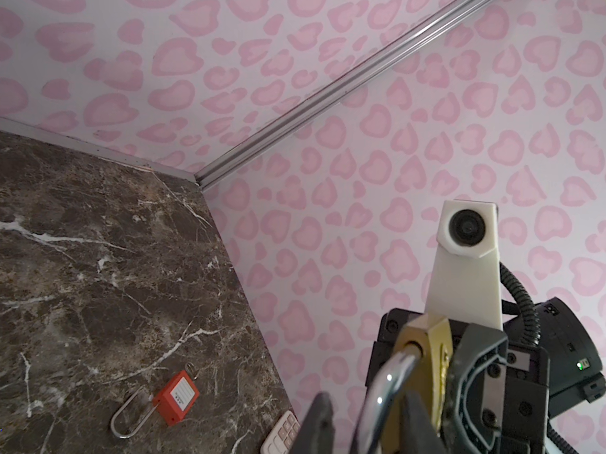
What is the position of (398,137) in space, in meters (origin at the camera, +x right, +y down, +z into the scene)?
(0.211, -0.185, 0.744)

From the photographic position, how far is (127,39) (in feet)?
1.59

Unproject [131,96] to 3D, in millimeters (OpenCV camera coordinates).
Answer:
(-250, -186, 574)

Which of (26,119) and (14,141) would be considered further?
(26,119)

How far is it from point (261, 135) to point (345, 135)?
0.19m

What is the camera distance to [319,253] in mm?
800

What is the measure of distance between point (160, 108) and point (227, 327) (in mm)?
367

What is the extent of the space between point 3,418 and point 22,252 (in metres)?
0.16

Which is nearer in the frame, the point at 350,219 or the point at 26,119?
the point at 26,119

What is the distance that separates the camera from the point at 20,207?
0.46m

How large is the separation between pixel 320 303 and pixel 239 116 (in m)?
0.41

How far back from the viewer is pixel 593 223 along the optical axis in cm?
60.9

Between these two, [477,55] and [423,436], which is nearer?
[423,436]

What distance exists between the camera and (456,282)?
20.9 centimetres

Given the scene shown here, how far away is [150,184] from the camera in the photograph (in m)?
0.68

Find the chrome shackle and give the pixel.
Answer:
(376, 418)

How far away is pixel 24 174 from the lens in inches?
18.88

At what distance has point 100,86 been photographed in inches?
21.00
